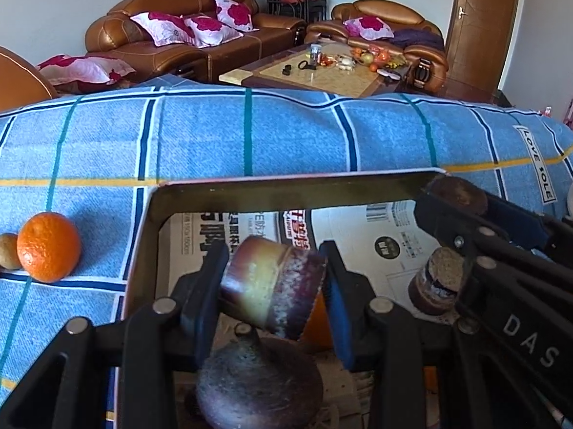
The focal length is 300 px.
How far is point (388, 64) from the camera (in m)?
1.735
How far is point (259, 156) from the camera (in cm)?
21.8
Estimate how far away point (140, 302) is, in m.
0.121
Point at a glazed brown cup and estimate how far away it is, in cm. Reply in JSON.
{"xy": [274, 292], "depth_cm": 8.6}
